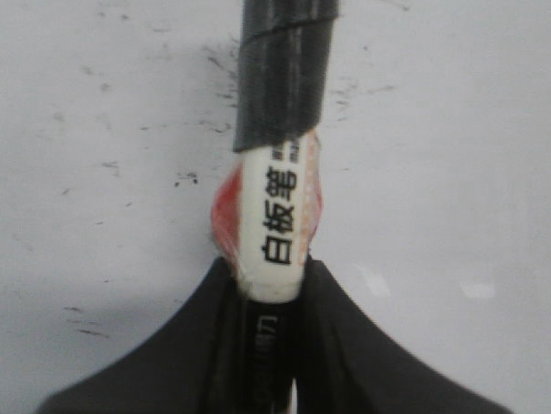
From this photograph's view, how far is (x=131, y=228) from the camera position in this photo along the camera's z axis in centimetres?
17.2

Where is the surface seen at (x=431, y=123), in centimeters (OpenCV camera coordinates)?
(5.3, -2.9, 15.3)

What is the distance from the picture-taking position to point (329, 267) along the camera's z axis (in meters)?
0.177

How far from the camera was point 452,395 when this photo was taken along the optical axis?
0.215ft

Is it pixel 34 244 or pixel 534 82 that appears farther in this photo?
pixel 34 244

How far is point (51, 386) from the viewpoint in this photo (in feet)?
0.678

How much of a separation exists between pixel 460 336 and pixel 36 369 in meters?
0.185

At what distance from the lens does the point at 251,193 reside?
99mm

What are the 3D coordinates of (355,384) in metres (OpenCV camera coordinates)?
(0.012, 0.026, 0.067)

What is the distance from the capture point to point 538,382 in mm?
199

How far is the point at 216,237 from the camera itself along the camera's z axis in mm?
115

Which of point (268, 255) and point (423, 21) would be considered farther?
point (423, 21)

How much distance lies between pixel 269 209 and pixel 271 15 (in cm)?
4.0

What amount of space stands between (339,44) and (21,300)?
0.162 meters

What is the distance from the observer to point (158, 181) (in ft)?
0.536

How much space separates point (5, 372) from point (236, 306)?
0.159 metres

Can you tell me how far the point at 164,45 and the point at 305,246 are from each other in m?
0.085

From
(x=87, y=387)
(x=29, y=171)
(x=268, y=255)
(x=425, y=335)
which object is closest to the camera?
(x=87, y=387)

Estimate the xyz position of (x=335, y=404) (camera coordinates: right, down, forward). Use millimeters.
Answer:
(9, 29, 68)

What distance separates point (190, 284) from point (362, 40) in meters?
0.112

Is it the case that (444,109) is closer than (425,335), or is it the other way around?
(444,109)

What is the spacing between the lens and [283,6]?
8.7 centimetres

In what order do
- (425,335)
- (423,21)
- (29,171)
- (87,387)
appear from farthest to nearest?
(425,335), (29,171), (423,21), (87,387)
